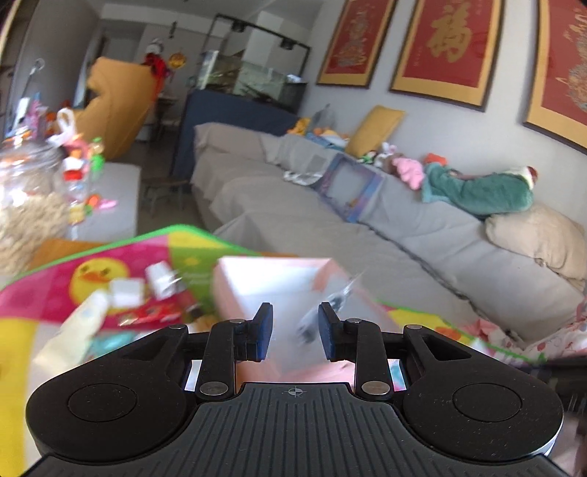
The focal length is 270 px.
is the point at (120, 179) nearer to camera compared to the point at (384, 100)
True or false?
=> True.
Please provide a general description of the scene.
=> The photo shows an indoor room with a black robotic gripper in the foreground above a table covered by a multicoloured cloth. An open container and various small objects rest on the table. Behind it, a long grey sofa holds soft toys and other items, beneath red framed panels on the wall.
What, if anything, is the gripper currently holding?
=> Nothing; it appears empty.
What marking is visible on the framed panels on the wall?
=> The panels bear gold-coloured, calligraphy-like characters.
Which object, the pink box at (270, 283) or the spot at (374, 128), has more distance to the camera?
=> The spot at (374, 128).
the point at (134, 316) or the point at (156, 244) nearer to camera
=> The point at (134, 316).
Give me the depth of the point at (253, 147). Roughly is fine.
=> 202cm.
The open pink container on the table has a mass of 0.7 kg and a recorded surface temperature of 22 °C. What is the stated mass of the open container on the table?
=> The stated mass of the container is 0.7 kg.
